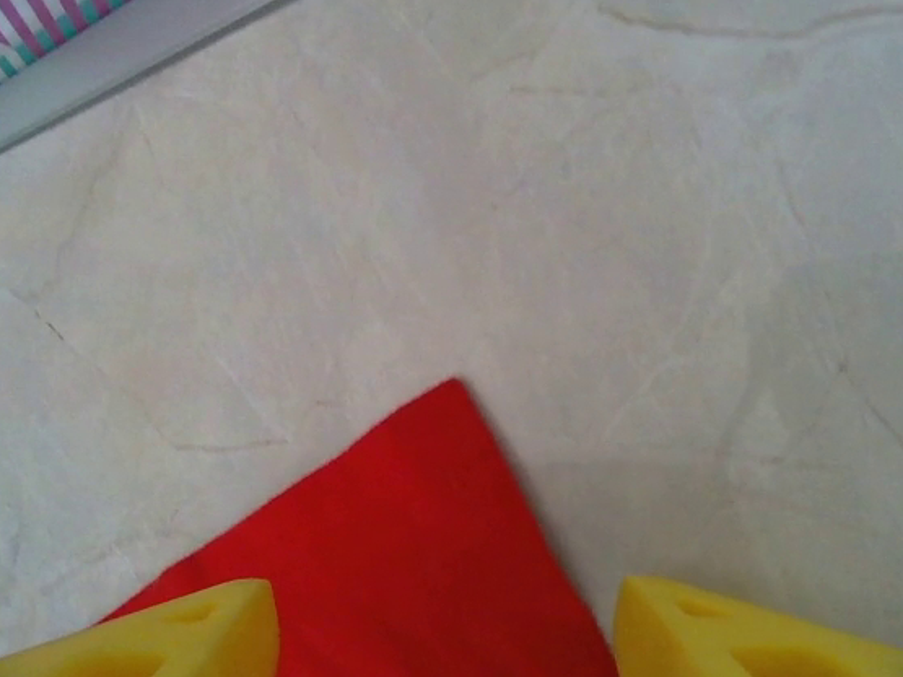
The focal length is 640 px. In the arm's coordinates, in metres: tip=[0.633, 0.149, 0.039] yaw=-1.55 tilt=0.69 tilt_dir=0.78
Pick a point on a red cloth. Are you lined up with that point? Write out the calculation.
Red cloth: at (438, 635)
Where the gripper would land if lowered straight down: (494, 579)
Error right in the picture ≈ -0.011 m
Error up in the picture ≈ -0.012 m
Picture right, in the arm's axes = (cos(yaw), sin(yaw)) = (cos(-1.55), sin(-1.55)) = (0.021, -1.000)
Picture up, in the arm's axes = (-sin(yaw), cos(yaw)) = (1.000, 0.021)
Move = error right * picture right + error up * picture up = -0.011 * (0.021, -1.000) + (-0.012) * (1.000, 0.021) = (-0.012, 0.011) m
Target = tip + move = (0.633, 0.149) + (-0.012, 0.011) = (0.621, 0.160) m
Length of the move = sqrt((-0.012)^2 + 0.011^2) = 0.016 m
Lined up (within 0.02 m)? 0.016 < 0.02, so yes
